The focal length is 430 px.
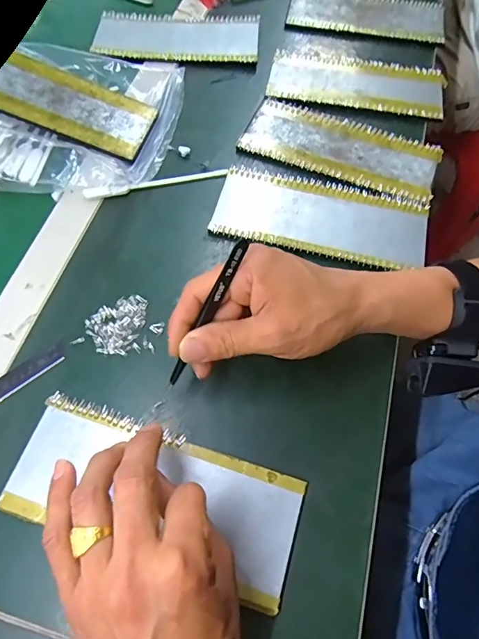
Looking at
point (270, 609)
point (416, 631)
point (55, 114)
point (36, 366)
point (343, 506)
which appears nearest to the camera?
point (270, 609)

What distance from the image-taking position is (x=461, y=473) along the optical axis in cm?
42.9

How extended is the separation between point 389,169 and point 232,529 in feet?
1.203

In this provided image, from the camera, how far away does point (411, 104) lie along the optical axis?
1.554 feet

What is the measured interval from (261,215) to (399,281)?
15.6 centimetres

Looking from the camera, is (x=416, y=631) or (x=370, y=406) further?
(x=416, y=631)

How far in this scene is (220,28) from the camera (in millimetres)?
529

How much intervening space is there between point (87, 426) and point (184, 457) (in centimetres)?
7.7

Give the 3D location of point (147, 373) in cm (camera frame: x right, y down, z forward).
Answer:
(-7.4, 4.3, 34.4)

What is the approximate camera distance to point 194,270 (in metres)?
0.386

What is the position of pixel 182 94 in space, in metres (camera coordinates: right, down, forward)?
(-0.064, -0.253, 0.480)

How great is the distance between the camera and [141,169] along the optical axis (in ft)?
1.419

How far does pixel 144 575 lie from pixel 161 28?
58.4cm

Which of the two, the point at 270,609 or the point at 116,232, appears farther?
the point at 116,232

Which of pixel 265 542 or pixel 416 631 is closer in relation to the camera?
pixel 265 542

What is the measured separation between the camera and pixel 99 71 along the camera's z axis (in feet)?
1.575

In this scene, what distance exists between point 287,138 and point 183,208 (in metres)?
0.142

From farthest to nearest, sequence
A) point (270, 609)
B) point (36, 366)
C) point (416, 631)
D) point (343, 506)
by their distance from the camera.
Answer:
point (416, 631) > point (36, 366) > point (343, 506) > point (270, 609)

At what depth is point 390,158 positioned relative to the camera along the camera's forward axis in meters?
0.443

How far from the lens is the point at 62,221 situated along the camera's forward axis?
400 millimetres

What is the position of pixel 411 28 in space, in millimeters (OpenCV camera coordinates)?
(216, -366, 538)

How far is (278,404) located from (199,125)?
32.1 centimetres

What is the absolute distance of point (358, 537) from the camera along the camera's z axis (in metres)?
0.295
